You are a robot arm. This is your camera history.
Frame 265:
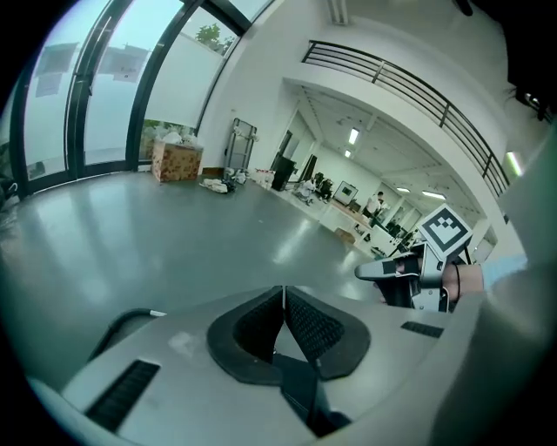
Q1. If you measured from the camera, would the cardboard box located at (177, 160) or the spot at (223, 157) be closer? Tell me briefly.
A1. The cardboard box located at (177, 160) is in front.

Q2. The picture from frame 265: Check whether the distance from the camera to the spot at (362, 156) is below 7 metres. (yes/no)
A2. yes

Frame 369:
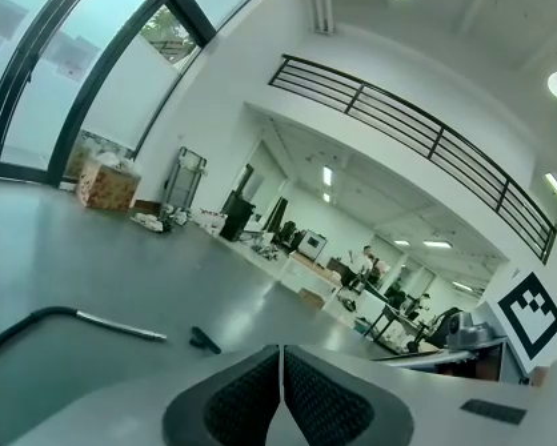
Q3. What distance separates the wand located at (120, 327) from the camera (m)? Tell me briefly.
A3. I'd estimate 0.78 metres.

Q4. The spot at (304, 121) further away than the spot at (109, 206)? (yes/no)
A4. yes

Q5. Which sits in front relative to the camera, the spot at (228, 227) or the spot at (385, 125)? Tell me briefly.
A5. Should be the spot at (385, 125).

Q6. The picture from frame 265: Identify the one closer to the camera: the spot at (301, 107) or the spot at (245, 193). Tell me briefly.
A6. The spot at (245, 193) is in front.

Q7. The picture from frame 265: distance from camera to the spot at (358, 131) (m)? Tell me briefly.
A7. About 2.57 metres.

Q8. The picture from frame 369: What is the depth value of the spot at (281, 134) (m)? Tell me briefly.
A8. I'd say 4.61 metres.

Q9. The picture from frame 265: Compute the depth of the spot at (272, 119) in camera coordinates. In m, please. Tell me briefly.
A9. Somewhere near 2.48 metres.

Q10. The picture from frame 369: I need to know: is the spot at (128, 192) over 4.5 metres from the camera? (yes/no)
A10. no

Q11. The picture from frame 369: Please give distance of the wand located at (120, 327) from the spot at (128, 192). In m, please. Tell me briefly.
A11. It's about 1.86 metres.

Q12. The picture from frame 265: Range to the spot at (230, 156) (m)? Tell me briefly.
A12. It's 2.11 metres away.

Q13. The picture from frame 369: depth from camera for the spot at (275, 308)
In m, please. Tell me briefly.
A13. The camera is 2.06 metres from the spot at (275, 308).

